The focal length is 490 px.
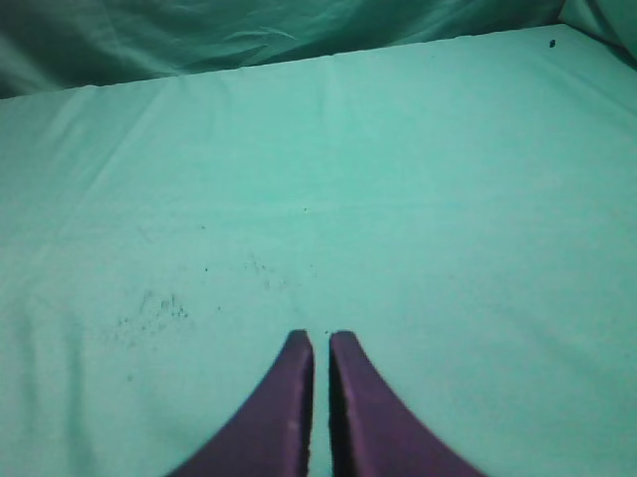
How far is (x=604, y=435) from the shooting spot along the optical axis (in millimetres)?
224

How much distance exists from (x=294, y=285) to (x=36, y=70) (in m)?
0.672

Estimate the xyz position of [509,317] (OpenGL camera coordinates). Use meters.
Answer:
(0.109, -0.056, -0.283)

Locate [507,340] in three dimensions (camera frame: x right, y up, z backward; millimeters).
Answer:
(103, -66, -272)

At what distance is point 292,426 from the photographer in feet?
0.247

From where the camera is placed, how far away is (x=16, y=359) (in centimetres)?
32.0

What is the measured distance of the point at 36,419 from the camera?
0.919 feet

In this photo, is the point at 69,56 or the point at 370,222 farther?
the point at 69,56

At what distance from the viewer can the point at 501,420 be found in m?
0.237

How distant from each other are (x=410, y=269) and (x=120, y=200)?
0.935 feet

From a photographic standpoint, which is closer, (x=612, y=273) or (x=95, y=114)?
(x=612, y=273)

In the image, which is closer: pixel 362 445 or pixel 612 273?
pixel 362 445

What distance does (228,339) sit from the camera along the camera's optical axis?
1.001 feet

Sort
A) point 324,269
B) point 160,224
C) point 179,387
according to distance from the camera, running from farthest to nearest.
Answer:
1. point 160,224
2. point 324,269
3. point 179,387

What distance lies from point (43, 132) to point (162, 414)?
48.7cm

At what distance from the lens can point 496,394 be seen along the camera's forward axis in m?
0.249

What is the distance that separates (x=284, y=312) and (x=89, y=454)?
0.130 metres

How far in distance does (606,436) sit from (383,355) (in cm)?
11.1

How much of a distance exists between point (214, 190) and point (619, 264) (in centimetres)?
31.8

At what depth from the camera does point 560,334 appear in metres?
0.269

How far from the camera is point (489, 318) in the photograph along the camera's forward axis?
0.935 ft

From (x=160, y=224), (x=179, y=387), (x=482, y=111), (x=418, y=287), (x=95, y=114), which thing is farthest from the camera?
(x=95, y=114)

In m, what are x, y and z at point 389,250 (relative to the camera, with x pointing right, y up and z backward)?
(0.049, -0.021, -0.344)
